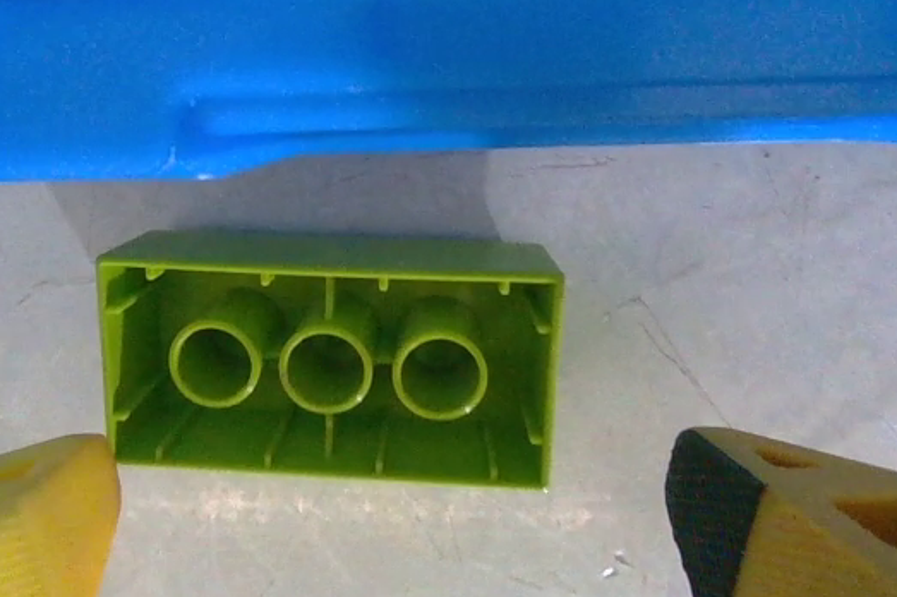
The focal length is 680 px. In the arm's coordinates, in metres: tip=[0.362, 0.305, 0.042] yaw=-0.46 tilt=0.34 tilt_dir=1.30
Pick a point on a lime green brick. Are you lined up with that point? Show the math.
Lime green brick: pixel (331, 357)
Where the gripper would land: (395, 459)
Error right in the picture ≈ -0.011 m
Error up in the picture ≈ 0.011 m
Picture right, in the arm's axes = (cos(yaw), sin(yaw)) = (cos(-0.46), sin(-0.46)) = (0.896, -0.444)
Picture up, in the arm's axes = (-sin(yaw), cos(yaw)) = (0.444, 0.896)
Move = error right × picture right + error up × picture up = -0.011 × (0.896, -0.444) + 0.011 × (0.444, 0.896) = (-0.005, 0.015) m
New position = tip + move = (0.362, 0.305) + (-0.005, 0.015) = (0.357, 0.320) m
Distance to move = √((-0.005)² + 0.015²) = 0.016 m
Lined up (within 0.02 m)? 0.016 < 0.02, so yes
